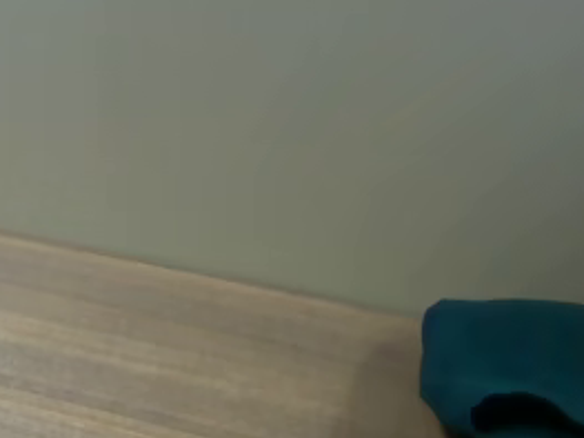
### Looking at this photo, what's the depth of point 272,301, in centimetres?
61.7

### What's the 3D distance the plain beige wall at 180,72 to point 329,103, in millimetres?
121

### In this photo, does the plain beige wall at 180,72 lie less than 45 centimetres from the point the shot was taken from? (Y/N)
N

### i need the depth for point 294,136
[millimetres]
593

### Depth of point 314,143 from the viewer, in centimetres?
59.3

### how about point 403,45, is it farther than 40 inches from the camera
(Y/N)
N

